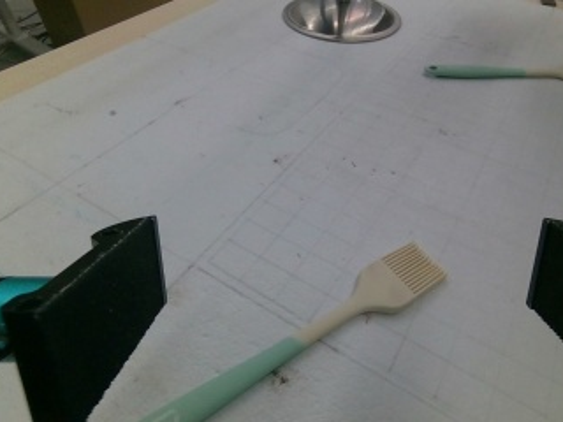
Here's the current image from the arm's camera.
1. Which of the spot at <458, 36> and the brush located at <375, 292> is at the greater distance from the camera?
(A) the brush located at <375, 292> (B) the spot at <458, 36>
(B)
2. What is the depth value of the spot at <78, 34>?
(A) 794 mm (B) 1509 mm
(B)
3. Tell me the distance from the camera to the spot at <361, 116>.
(A) 333 mm (B) 157 mm (C) 35 mm (D) 74 mm
(A)
